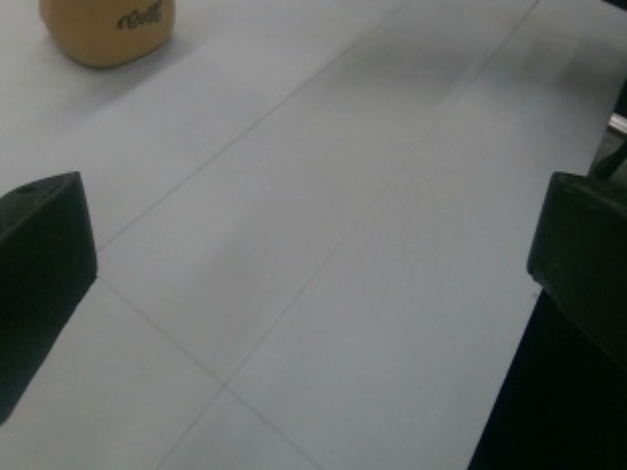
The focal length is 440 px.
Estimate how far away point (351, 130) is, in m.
0.300
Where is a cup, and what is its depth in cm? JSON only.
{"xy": [107, 21], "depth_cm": 26.1}
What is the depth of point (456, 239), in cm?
26.6
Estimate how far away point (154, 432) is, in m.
0.182
